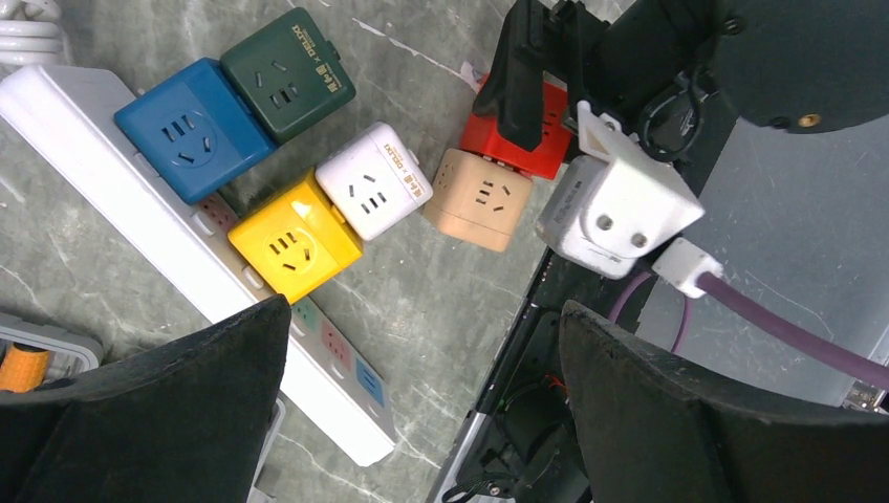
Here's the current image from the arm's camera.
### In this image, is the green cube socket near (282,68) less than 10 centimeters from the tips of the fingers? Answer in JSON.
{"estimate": false}

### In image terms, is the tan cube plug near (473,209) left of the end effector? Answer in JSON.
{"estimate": false}

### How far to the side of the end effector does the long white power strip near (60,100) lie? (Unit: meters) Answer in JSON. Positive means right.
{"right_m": -0.176}

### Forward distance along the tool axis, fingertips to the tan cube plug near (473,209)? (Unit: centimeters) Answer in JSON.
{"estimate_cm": 13.9}

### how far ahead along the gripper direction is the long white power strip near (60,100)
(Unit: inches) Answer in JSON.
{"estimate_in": 4.2}

